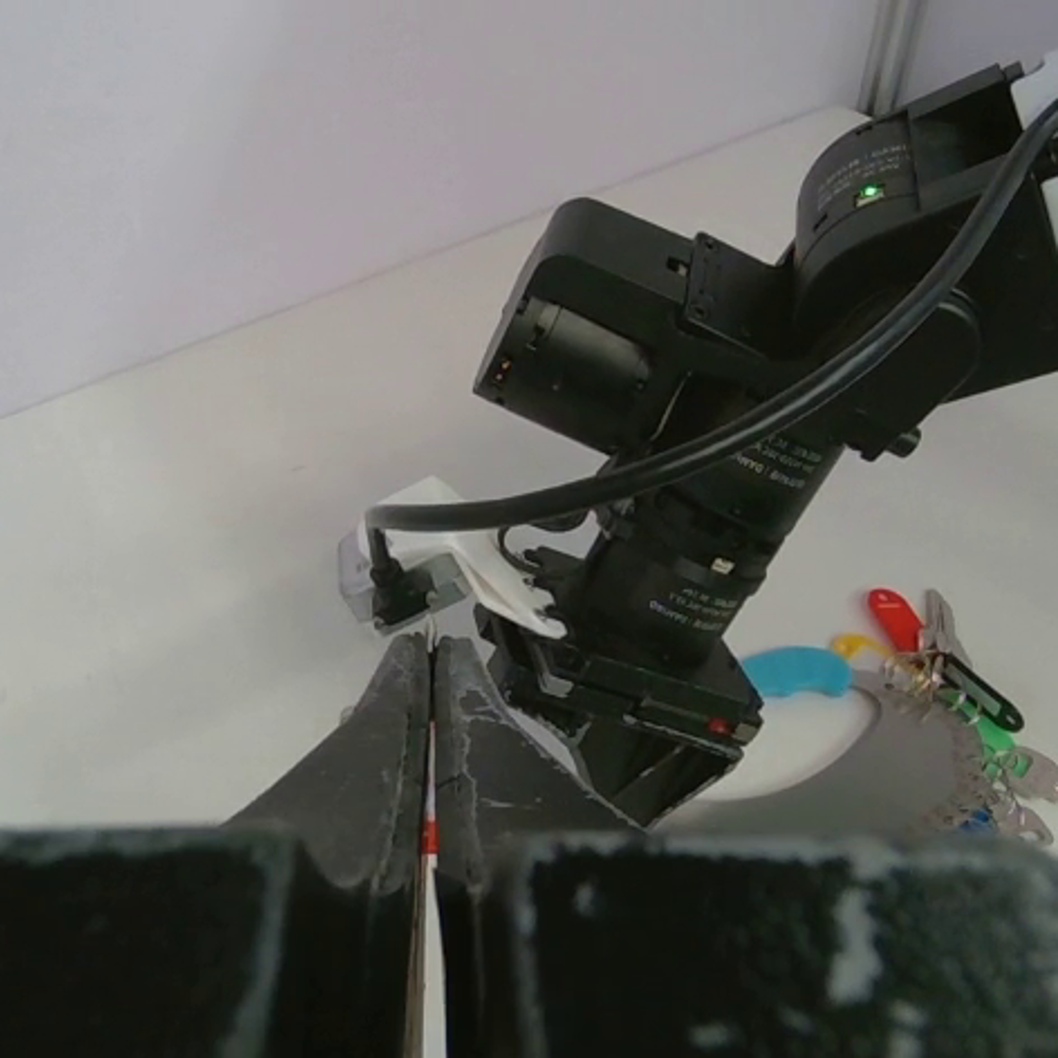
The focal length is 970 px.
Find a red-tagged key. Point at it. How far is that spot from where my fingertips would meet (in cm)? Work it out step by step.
Where the fingertips would meet: pixel (433, 658), depth ≈ 14.9 cm
Red-tagged key: pixel (897, 617), depth ≈ 49.4 cm
Forward = object depth - fingertip depth = 49.4 - 14.9 = 34.5 cm
Right of the fingertips ≈ 23.3 cm
Down from the fingertips ≈ 1.9 cm
Straight-line distance = √(forward² + right² + down²) = √(34.5² + 23.3² + 1.9²) = 41.7 cm
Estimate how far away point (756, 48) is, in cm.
82.3
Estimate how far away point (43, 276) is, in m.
0.629
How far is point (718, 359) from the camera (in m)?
0.275
